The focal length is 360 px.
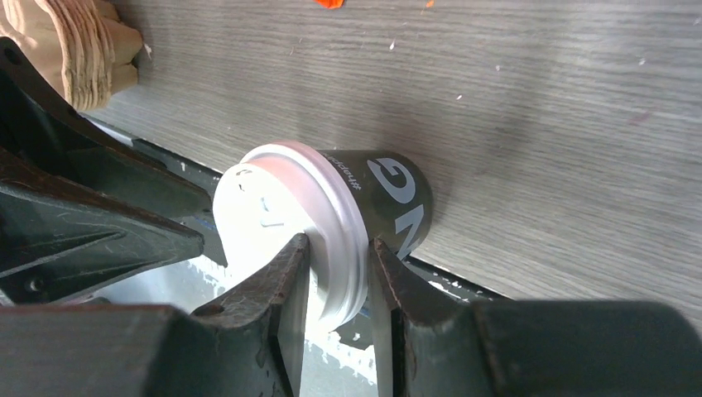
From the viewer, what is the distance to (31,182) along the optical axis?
0.462ft

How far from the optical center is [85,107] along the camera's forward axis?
13.02 inches

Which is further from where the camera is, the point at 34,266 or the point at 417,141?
the point at 417,141

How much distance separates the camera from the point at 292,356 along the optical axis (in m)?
0.092

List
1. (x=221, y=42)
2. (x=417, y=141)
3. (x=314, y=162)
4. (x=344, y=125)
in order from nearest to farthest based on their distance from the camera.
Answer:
(x=314, y=162)
(x=417, y=141)
(x=344, y=125)
(x=221, y=42)

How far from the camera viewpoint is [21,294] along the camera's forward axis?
15.7cm

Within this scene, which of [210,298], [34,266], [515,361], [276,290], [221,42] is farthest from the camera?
[210,298]

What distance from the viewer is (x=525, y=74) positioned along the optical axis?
171mm

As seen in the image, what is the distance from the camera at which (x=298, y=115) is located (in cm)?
26.3

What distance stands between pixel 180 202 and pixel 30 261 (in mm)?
73

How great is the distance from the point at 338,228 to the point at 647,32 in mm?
147

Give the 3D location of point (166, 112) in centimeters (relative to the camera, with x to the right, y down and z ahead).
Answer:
(-18.5, -9.3, 36.5)

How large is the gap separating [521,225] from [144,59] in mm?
376

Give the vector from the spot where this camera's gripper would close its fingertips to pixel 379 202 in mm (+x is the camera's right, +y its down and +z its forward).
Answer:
(18, -18, 17)

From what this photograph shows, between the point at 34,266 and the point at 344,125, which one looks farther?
the point at 344,125

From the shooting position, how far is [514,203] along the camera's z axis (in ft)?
0.633

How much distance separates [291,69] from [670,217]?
0.229 m

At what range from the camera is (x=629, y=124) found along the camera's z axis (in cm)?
15.4

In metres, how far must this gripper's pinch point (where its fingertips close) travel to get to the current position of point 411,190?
0.064

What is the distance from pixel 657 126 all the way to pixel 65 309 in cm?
20.0

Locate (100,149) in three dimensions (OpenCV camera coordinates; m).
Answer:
(-0.126, -0.027, 0.181)

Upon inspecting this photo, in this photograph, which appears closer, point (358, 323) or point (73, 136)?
point (73, 136)

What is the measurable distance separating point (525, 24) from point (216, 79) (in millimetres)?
240

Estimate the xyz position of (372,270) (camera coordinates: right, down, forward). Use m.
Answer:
(0.008, 0.022, 0.115)

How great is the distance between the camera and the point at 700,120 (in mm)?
141

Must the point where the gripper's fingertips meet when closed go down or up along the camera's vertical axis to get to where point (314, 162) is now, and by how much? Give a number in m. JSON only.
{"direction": "up", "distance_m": 0.034}

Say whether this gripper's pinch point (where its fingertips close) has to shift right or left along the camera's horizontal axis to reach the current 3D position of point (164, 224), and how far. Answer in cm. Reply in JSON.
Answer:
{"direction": "left", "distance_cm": 8.4}
